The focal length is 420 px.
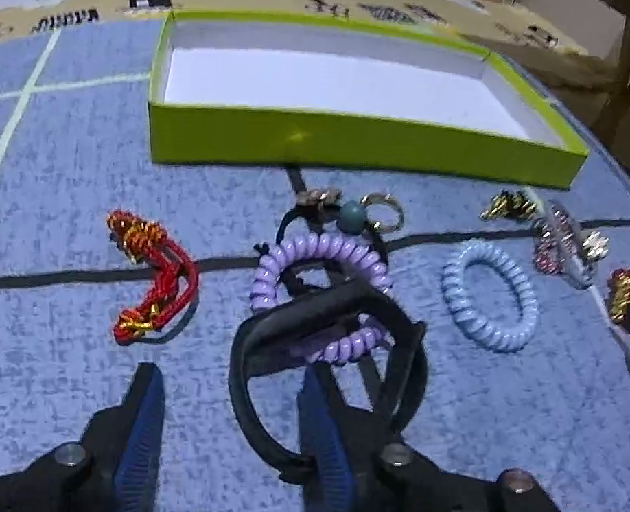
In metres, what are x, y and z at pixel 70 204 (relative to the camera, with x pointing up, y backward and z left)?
(0.024, -0.163, 0.107)

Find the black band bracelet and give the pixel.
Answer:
[311, 312]

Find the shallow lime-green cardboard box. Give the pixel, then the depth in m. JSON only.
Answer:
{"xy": [347, 136], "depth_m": 0.198}

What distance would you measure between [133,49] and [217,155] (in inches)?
6.42

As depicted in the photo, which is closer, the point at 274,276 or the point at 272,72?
the point at 274,276

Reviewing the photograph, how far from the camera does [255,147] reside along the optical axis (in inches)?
7.62

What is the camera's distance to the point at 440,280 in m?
0.176

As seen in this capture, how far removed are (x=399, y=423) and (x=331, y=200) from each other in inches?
3.92

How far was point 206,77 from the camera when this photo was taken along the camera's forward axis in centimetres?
25.3

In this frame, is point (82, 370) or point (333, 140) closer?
point (82, 370)

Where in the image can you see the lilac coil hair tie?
(306,274)

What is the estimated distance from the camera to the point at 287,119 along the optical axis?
0.184m

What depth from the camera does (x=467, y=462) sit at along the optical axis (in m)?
0.125

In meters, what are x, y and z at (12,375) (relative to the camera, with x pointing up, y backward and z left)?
(-0.040, -0.109, 0.098)

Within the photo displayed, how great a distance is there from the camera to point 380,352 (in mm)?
148

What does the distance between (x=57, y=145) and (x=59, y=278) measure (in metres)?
0.093

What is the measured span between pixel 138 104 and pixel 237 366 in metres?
0.182

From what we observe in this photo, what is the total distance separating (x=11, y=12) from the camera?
489mm

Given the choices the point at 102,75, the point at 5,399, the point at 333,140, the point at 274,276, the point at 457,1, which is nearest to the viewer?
the point at 5,399

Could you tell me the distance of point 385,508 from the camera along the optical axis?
0.223ft
